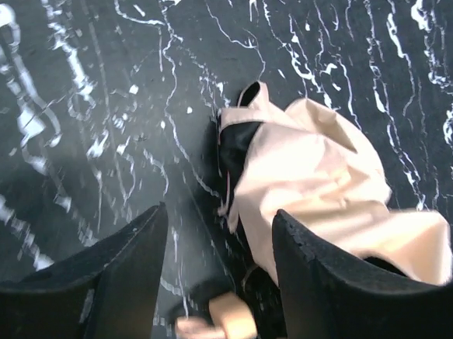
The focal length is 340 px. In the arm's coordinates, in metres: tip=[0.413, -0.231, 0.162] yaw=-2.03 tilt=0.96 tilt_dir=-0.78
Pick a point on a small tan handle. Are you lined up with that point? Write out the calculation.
Small tan handle: at (234, 328)
Where the gripper would land, going straight down: (148, 196)
Offset right in the picture: about 0.054 m
Offset up in the picture: about -0.098 m
Picture right, in the arm's axes = (cos(yaw), sin(yaw)) = (cos(-2.03), sin(-2.03)) = (-0.443, -0.896)
Picture up, in the arm's axes = (-sin(yaw), cos(yaw)) = (0.896, -0.443)
Move = offset right * picture right + offset up * picture up = 0.054 * (-0.443, -0.896) + (-0.098) * (0.896, -0.443) = (-0.112, -0.005) m
Target = tip + move = (0.413, -0.231) + (-0.112, -0.005) = (0.301, -0.236) m
Distance to move = sqrt((-0.112)^2 + (-0.005)^2) = 0.112 m
Lined up (within 0.02 m)? 0.112 >= 0.02, so no
